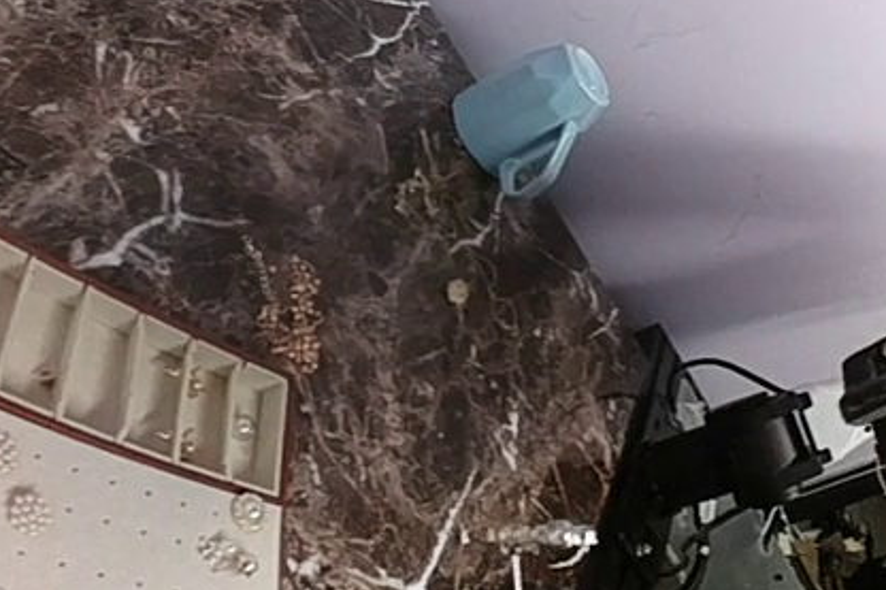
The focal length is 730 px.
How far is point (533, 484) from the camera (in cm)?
46.0
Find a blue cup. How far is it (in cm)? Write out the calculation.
Pixel: (524, 118)
Opposite edges: (475, 158), (604, 80)
Apparent span = sqrt((604 - 475)**2 + (158 - 80)**2) = 151 px
Actual span ~ 12.3 cm
Distance = focal length * actual span / apparent span = 730 * 12.3 / 151 = 59.5 cm
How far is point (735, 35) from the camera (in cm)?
64.7
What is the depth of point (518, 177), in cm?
59.7
